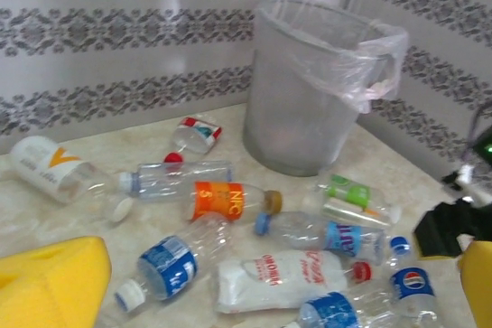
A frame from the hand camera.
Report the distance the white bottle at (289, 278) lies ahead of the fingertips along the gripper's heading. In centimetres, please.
26.3 centimetres
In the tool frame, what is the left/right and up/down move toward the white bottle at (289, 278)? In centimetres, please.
0.6 centimetres to the right; 31.2 centimetres down
